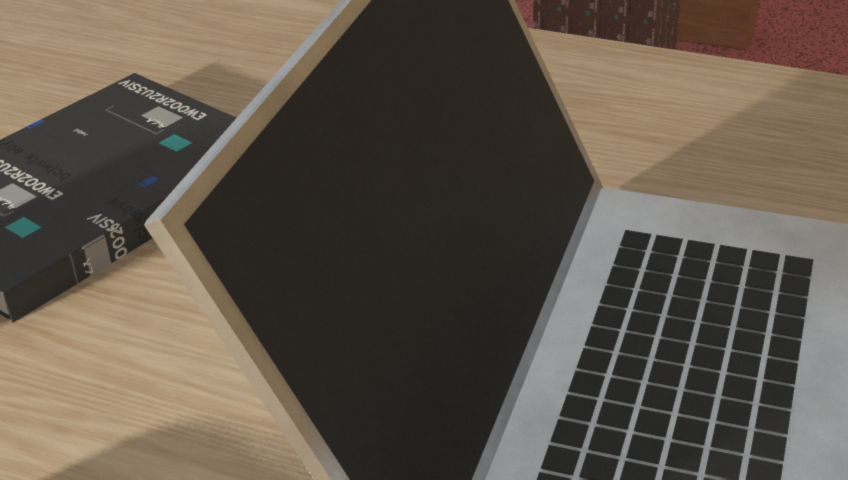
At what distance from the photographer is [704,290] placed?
0.72 metres

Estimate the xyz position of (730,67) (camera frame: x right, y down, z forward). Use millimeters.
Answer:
(232, -131, 954)

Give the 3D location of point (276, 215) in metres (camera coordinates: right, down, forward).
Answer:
(-0.060, -0.010, 0.510)

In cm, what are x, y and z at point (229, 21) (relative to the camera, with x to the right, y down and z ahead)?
(-16.2, -18.2, 105.2)

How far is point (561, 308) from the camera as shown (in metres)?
0.71

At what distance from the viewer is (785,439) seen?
24.39 inches

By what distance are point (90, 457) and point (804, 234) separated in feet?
1.41

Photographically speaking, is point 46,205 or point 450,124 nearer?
point 450,124

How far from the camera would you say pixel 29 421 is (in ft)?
2.20

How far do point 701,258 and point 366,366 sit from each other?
0.913 ft

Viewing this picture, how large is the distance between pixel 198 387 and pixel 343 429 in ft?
0.62

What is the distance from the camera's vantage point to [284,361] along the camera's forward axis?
0.49 meters

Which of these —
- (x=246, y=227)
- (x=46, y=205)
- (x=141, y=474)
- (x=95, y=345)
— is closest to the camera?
(x=246, y=227)

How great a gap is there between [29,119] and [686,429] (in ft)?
1.81

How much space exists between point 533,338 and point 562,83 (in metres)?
0.32

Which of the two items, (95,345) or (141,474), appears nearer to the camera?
(141,474)

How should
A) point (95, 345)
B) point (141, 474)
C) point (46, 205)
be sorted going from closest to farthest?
point (141, 474), point (95, 345), point (46, 205)

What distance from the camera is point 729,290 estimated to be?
2.348 feet

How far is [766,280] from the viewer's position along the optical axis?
722 millimetres

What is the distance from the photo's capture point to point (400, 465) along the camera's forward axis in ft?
1.80

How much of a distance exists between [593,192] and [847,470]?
256 millimetres

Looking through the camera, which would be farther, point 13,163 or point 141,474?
point 13,163

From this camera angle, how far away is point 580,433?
62.8cm
